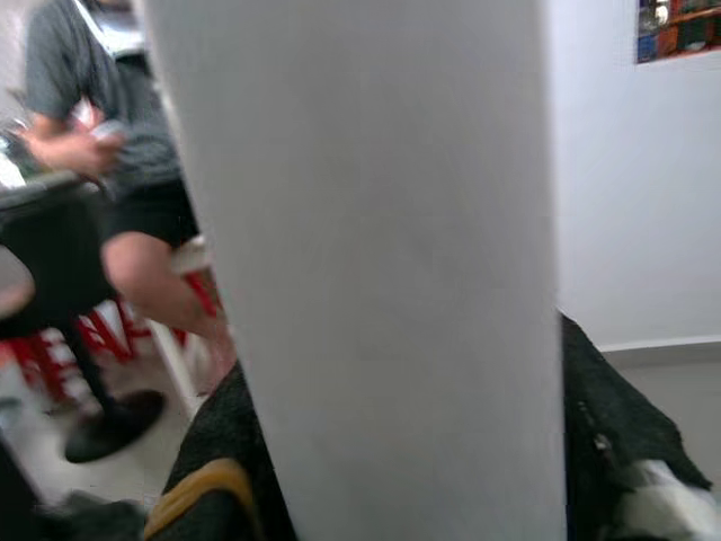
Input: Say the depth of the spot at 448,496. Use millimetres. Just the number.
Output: 58
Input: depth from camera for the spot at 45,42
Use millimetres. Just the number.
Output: 898
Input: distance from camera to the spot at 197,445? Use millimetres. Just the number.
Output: 62
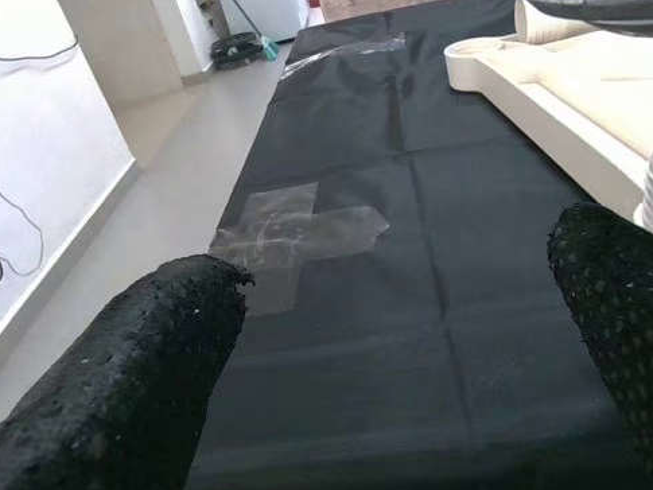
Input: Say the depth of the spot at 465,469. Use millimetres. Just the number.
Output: 222
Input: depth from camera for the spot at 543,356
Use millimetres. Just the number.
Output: 244
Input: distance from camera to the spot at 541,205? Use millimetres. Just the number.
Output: 334
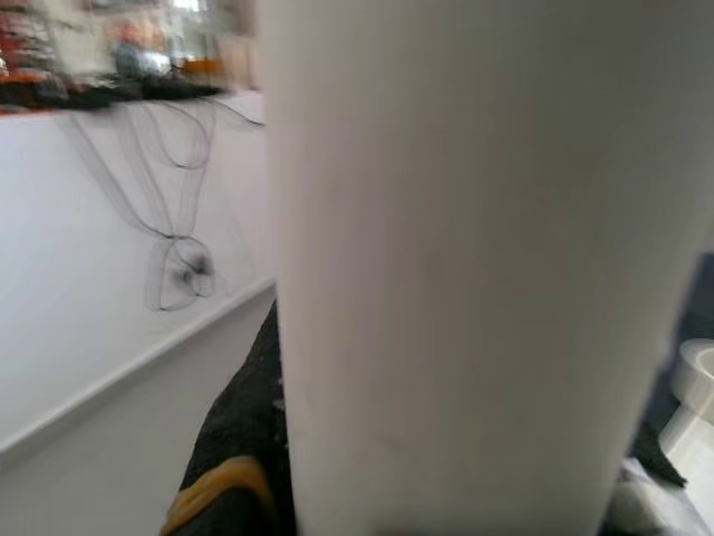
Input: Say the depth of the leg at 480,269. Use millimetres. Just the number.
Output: 49
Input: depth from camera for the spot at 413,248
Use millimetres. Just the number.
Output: 50
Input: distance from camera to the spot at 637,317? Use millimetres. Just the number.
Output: 51
